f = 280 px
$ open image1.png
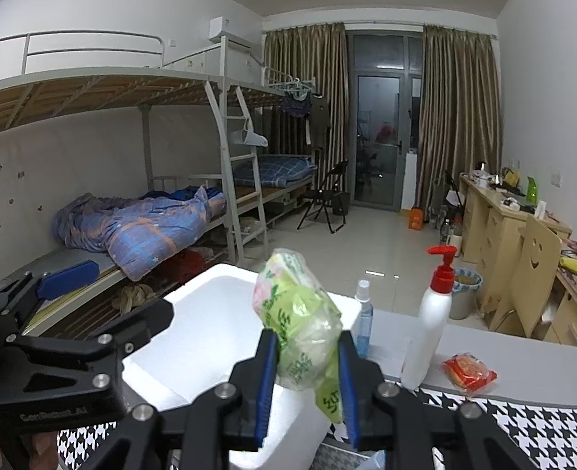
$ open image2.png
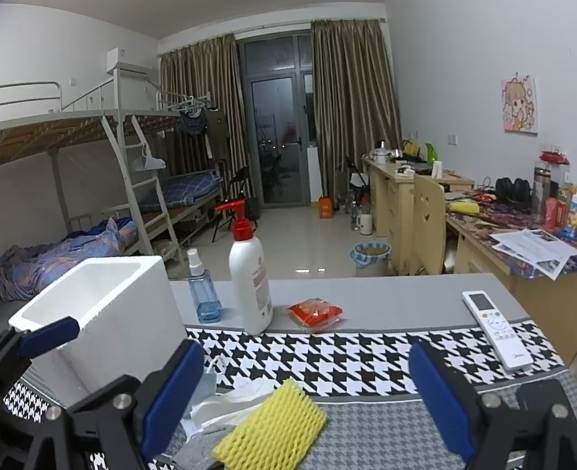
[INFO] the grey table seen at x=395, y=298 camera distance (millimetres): 453
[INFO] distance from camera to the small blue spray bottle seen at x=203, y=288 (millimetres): 430
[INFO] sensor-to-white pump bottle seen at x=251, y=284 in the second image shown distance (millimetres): 378
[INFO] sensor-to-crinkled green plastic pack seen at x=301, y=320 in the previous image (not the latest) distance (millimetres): 105
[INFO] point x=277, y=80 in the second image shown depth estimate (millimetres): 3555
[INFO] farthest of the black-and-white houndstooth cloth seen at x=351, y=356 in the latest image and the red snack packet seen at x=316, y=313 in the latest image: red snack packet
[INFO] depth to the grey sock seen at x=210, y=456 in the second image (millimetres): 185
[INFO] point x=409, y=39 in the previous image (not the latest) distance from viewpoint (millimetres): 2853
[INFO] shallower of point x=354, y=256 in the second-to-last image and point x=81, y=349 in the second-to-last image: point x=81, y=349 in the second-to-last image
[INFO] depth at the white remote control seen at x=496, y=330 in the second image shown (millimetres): 302
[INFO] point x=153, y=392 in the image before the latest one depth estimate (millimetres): 145
